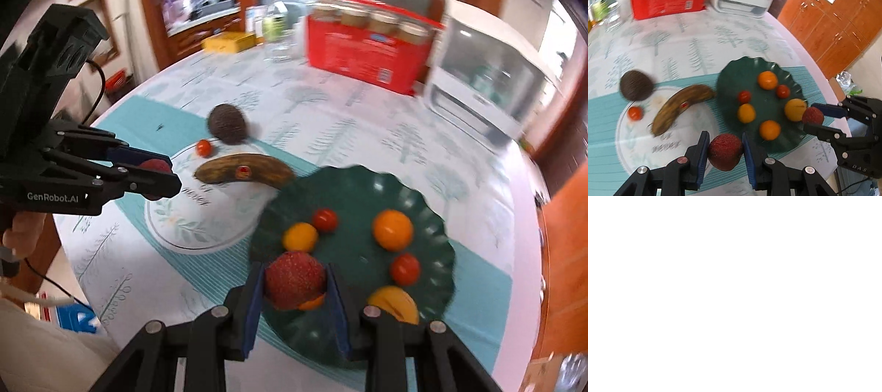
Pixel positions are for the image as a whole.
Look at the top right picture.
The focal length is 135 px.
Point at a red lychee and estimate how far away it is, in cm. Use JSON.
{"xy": [725, 152], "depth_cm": 9.8}
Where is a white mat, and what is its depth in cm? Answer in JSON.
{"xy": [641, 150], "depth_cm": 19.5}
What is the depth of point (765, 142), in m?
0.238
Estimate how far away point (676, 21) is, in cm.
38.7
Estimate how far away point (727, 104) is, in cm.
25.9
